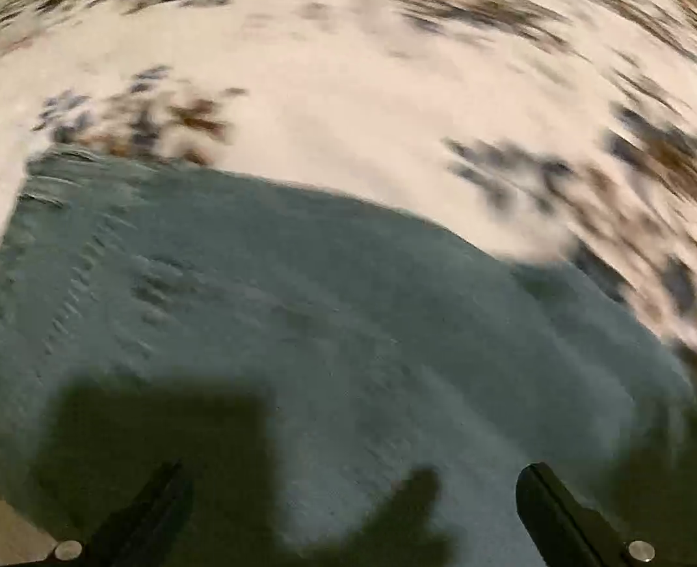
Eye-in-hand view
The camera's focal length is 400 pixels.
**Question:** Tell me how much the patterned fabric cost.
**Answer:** Can't tell from the photo.

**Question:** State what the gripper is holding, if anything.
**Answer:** The gripper doesn't appear to be holding anything between its two fingers.

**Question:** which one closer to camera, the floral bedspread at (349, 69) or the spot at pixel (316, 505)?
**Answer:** spot at pixel (316, 505)

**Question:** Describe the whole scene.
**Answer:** A blue-green piece of cloth is spread over a cream fabric with a blurry floral pattern in brown and dark blue. Two dark gripper fingers show at the bottom edge, and dark shadows fall across the cloth.

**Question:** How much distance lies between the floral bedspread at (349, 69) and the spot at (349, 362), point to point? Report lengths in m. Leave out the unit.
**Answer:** 0.197

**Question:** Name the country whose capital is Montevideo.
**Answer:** Uruguay

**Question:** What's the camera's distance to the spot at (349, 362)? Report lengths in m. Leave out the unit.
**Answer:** 0.162

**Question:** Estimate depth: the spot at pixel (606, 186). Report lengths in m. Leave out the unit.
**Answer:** 0.221

